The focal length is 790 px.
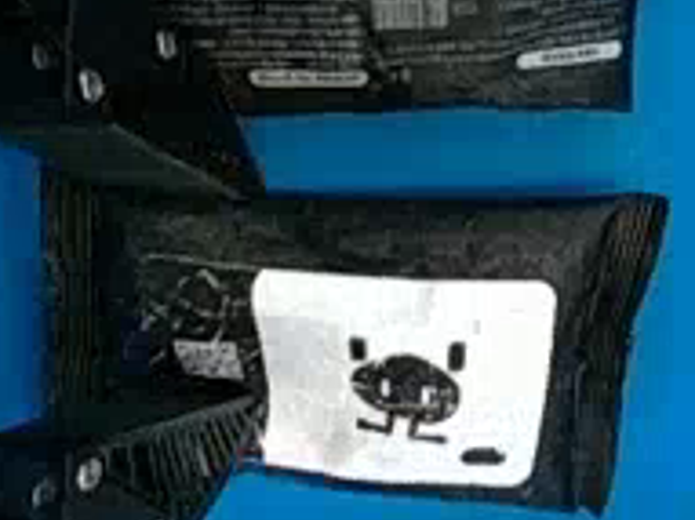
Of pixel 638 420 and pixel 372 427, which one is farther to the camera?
pixel 638 420

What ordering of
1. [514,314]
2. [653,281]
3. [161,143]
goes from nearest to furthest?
[161,143] → [514,314] → [653,281]

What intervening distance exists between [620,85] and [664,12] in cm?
2.7

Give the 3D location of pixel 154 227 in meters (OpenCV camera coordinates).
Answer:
(-0.040, -0.007, 0.184)

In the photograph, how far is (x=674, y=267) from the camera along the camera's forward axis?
20.3 cm

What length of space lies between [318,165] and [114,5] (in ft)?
0.219

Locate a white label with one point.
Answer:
(409, 383)

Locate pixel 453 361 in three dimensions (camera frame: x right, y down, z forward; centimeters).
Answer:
(2.5, 2.4, 18.2)

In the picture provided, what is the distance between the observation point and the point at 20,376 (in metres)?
0.216

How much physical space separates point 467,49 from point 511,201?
4.2 centimetres

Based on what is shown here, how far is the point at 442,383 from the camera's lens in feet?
0.603

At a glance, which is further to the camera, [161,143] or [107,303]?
[107,303]

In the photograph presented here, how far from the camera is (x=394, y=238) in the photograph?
0.183 metres

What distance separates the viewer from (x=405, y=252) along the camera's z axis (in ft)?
0.596

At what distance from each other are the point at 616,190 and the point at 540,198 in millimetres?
21

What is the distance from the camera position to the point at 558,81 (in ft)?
0.564

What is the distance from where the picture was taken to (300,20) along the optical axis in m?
0.169

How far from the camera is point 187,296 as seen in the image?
18.3 centimetres
